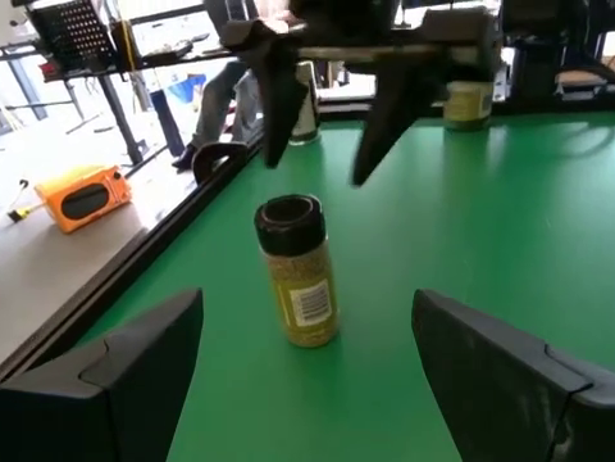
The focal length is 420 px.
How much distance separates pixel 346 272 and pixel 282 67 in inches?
6.82

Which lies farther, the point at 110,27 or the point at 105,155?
the point at 105,155

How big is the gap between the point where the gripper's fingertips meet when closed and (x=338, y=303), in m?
0.225

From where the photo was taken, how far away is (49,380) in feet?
0.183

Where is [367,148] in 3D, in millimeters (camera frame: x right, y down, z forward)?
(34, -48, 246)

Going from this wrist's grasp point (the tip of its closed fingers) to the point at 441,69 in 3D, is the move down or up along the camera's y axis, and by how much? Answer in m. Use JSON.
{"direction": "up", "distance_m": 0.107}

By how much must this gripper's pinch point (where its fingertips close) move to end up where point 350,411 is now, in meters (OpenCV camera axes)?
(0.025, 0.089, 0.143)

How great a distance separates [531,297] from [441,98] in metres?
0.159

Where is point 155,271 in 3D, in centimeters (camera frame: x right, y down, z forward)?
(-15.1, 4.0, 40.1)

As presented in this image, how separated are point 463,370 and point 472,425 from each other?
0.034ft

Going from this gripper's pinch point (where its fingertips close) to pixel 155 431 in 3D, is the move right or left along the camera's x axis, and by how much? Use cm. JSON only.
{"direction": "left", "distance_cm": 2.8}

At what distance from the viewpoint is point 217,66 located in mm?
2659

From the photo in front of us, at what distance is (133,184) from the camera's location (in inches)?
104.18

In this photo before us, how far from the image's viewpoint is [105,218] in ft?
7.543

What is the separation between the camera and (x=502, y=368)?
7.4 cm

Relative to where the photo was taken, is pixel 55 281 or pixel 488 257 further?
pixel 55 281

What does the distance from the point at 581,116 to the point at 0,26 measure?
3963mm

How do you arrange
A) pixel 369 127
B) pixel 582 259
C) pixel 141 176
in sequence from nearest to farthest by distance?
pixel 369 127, pixel 582 259, pixel 141 176

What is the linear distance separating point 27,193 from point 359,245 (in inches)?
118.30

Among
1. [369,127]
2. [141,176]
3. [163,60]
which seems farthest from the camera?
[141,176]

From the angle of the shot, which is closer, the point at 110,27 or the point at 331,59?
the point at 331,59

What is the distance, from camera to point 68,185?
220.9 cm

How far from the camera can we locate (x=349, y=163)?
53.0 centimetres

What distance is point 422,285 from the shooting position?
33.5 cm

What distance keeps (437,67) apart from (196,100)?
3.140 meters

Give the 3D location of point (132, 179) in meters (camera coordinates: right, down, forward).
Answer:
(-1.181, -0.350, 2.707)

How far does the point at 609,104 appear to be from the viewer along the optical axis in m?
0.537
